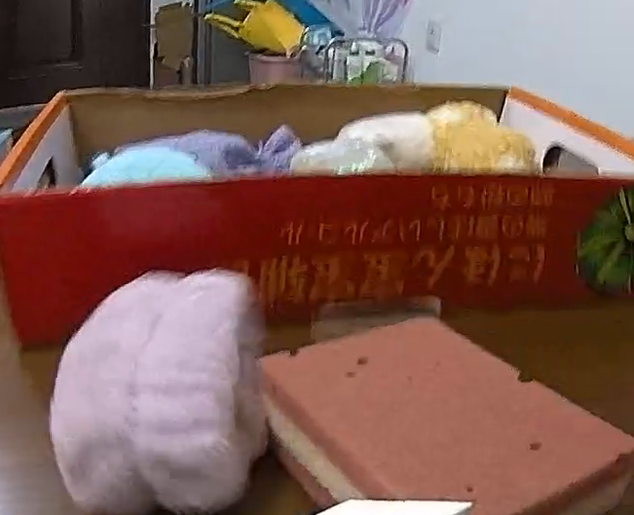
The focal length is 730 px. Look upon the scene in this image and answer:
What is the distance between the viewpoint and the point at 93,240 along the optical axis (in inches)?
10.98

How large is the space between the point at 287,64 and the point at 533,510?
2.474 meters

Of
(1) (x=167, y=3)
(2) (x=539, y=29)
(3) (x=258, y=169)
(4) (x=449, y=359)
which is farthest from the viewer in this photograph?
(1) (x=167, y=3)

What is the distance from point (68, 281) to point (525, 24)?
138.1 cm

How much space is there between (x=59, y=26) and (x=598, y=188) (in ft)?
15.157

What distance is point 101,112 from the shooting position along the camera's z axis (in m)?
0.474

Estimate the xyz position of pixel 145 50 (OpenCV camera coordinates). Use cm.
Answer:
(-112.0, -135.9, 451.8)

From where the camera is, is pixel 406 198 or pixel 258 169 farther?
pixel 258 169

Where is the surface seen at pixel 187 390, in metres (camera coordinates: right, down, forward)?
(-0.037, 0.037, 0.200)

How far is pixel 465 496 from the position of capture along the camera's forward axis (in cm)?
16.1

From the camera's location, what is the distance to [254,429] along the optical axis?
21.5 centimetres

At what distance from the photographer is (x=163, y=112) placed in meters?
0.482

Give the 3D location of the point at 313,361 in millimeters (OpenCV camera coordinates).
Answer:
(-1, 32, 224)

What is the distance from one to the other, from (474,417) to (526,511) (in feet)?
0.128

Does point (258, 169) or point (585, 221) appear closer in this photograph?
point (585, 221)

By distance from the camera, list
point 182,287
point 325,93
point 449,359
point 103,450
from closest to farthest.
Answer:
point 103,450 < point 449,359 < point 182,287 < point 325,93

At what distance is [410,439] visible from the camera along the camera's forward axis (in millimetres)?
184

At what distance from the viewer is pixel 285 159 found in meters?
0.443

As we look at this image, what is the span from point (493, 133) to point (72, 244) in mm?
283

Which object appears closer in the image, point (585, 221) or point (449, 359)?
point (449, 359)

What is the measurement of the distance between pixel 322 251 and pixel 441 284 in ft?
0.192

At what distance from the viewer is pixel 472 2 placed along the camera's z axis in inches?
66.70

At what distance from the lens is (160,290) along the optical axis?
0.247 m
